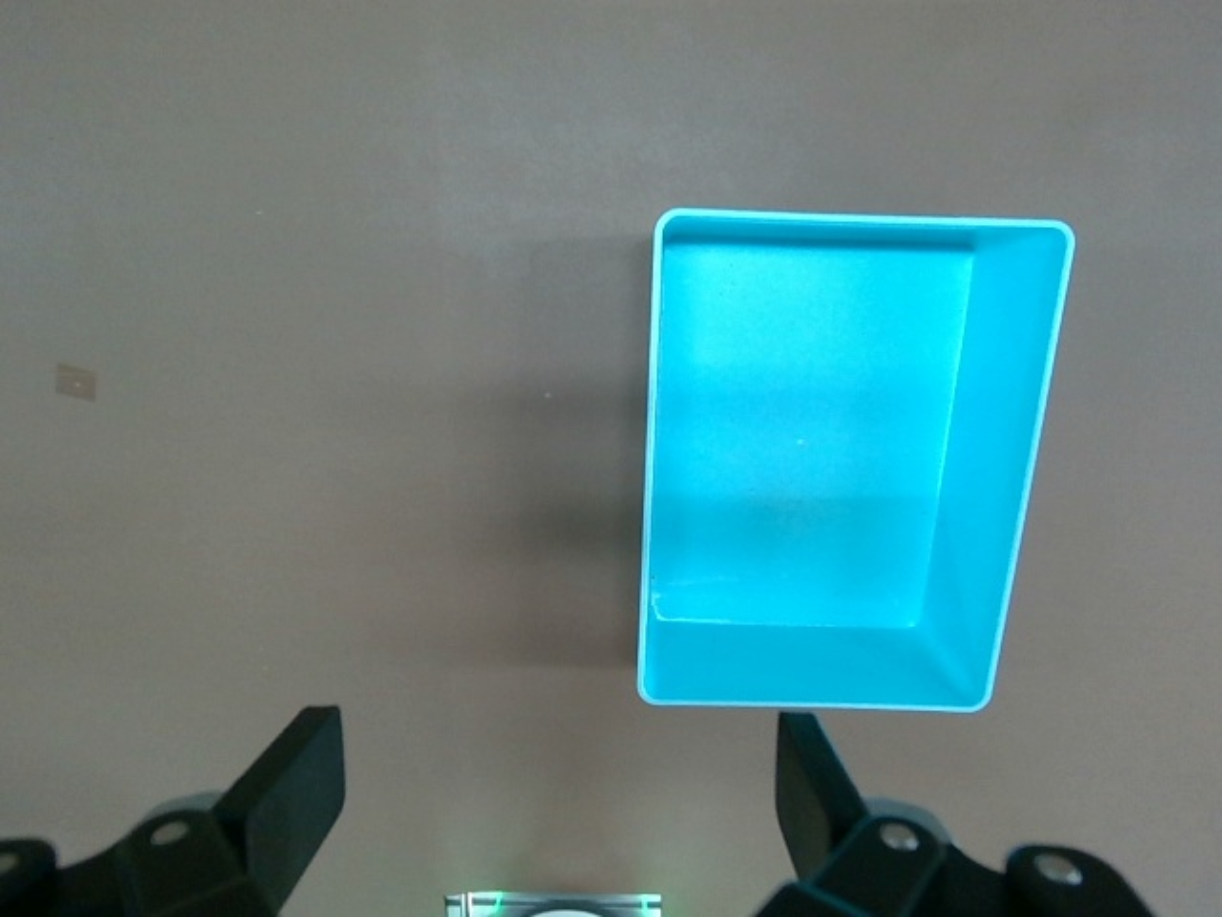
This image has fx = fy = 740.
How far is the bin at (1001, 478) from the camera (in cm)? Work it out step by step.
Real size ≈ 25.8 cm
Edge pixels: (647, 455), (1034, 468)
Size in pixels = √((1034 - 647)² + (468 - 455)²) = 387 px
Depth = focal length × real size / size in pixels = 740 × 25.8 / 387 = 49.3 cm
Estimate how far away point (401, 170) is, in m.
0.50
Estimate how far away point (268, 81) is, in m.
0.49
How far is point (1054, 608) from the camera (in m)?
0.59
